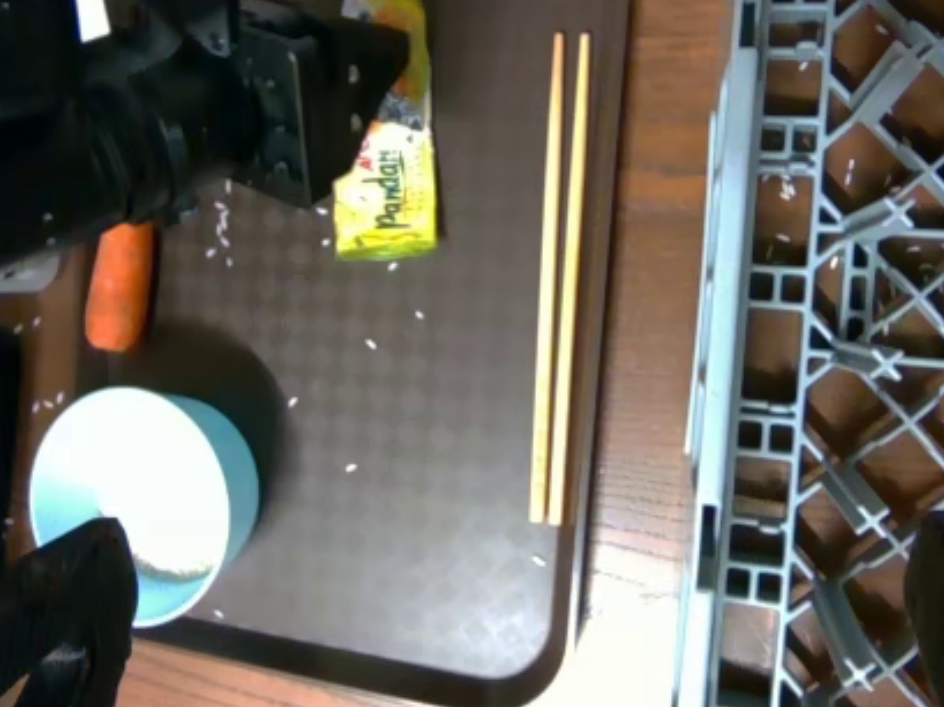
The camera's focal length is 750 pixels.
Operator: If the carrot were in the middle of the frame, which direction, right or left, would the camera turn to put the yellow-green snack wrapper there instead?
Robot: right
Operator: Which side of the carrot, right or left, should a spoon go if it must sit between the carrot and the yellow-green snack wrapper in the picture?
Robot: right
